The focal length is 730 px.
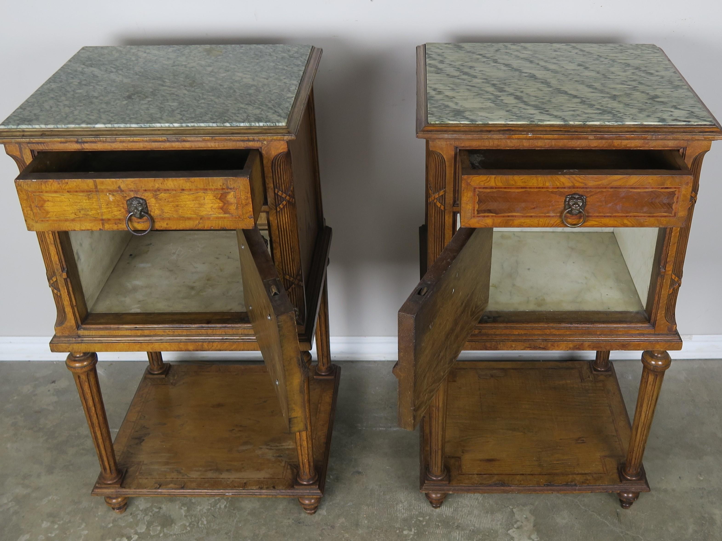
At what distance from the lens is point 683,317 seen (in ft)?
7.79

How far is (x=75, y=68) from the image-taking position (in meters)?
1.70

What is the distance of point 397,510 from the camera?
1947 millimetres

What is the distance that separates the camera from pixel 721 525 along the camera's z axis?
188cm

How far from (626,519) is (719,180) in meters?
0.98

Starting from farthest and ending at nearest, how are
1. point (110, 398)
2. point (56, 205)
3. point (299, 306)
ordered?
point (110, 398) > point (299, 306) > point (56, 205)

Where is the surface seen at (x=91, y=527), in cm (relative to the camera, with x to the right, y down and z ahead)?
(-71, 68, 192)

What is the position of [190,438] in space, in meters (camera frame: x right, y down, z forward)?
(-0.49, 0.49, 2.11)

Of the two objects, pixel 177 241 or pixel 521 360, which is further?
pixel 521 360

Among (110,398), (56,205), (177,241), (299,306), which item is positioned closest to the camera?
(56,205)

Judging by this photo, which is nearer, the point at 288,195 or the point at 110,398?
the point at 288,195

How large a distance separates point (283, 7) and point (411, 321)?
1052 mm

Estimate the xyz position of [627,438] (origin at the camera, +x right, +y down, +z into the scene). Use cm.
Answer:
(75, 47, 206)

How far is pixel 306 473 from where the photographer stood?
1.89 m

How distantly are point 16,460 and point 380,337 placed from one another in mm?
1166

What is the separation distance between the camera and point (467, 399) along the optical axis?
2230 millimetres

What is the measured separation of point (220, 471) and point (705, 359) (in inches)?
63.5

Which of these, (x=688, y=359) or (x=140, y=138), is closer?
(x=140, y=138)

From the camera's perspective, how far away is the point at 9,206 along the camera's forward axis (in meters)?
2.22

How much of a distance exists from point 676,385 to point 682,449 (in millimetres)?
293

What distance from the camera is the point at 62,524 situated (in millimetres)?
1928

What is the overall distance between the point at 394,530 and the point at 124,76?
130 cm

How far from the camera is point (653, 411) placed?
1.77 metres
